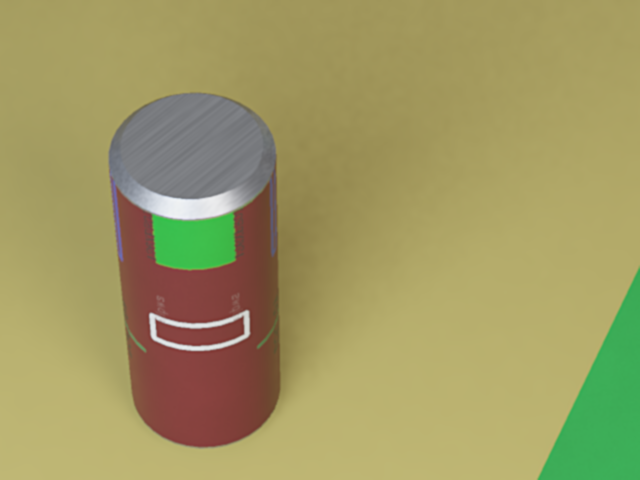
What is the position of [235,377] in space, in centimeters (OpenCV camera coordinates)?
(-2.9, 4.6, 80.0)

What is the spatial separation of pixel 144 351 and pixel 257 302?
46 millimetres

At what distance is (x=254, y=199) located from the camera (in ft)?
2.42

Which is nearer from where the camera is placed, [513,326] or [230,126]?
[230,126]

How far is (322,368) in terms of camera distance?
2.808 ft

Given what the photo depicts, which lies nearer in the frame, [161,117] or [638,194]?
[161,117]

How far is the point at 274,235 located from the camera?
2.521 feet

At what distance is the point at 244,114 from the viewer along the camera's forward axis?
2.471 ft

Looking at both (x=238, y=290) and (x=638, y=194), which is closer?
(x=238, y=290)

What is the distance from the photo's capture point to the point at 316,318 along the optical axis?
34.26 inches

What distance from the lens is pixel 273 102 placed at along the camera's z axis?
938 mm

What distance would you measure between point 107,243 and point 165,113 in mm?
148

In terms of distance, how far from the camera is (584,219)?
2.954ft

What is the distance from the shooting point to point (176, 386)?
80.2cm

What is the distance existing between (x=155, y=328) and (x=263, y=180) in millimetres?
73

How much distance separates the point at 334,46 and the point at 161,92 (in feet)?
0.24

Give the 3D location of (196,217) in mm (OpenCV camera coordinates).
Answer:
(-38, -7, 731)

